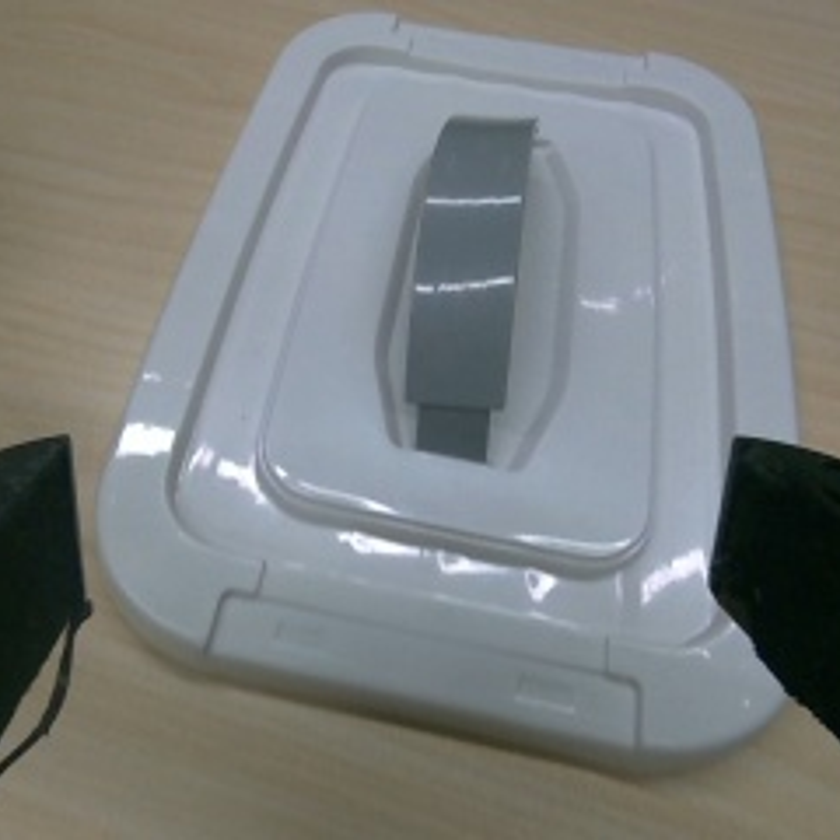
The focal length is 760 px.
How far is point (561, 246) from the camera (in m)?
0.24
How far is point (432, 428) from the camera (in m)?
0.19
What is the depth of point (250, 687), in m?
0.17
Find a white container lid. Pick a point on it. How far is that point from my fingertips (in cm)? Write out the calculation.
Where the fingertips would meet: at (391, 464), depth ≈ 11.2 cm
White container lid: at (460, 593), depth ≈ 17.7 cm
Forward = object depth − fingertip depth = 17.7 − 11.2 = 6.5 cm
Right of the fingertips ≈ 2.1 cm
Down from the fingertips ≈ 3.4 cm
Total distance = √(forward² + right² + down²) = √(6.5² + 2.1² + 3.4²) = 7.6 cm
